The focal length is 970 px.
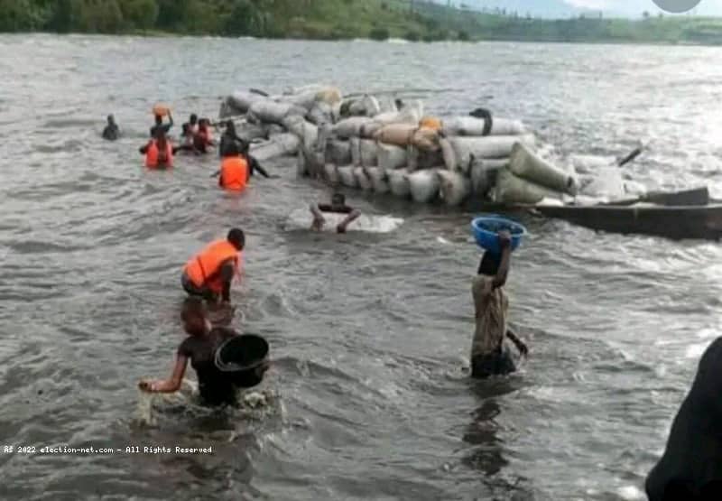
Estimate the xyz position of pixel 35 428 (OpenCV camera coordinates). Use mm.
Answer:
(-2990, 1634, 8906)

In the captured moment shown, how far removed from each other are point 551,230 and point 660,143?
1652 cm

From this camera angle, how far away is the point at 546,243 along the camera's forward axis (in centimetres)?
1700

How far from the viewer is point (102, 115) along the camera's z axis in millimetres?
37031

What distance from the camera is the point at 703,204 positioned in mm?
17844

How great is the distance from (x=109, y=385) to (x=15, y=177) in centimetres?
1472

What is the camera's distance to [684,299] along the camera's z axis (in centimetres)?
1380

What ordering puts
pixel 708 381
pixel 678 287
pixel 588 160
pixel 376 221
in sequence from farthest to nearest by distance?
1. pixel 588 160
2. pixel 376 221
3. pixel 678 287
4. pixel 708 381

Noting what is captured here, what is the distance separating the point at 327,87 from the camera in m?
28.2

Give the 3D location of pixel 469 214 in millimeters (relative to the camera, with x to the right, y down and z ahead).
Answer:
(2117, -703, 18859)

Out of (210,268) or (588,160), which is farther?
(588,160)

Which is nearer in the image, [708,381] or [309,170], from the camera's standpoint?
[708,381]

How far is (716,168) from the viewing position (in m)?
27.0

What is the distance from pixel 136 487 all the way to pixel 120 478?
24cm

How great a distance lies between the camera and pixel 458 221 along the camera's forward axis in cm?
1836

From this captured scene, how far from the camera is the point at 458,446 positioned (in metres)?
8.70

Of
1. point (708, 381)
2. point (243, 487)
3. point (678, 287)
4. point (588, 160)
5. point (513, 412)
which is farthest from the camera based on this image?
point (588, 160)

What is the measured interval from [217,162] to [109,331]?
14247 mm

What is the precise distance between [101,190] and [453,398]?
1418 cm

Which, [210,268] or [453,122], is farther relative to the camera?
[453,122]

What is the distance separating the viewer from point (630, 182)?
68.2ft

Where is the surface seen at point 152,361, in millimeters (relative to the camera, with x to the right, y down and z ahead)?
(-2303, 1223, 10680)

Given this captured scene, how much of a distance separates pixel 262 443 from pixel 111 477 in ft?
4.40
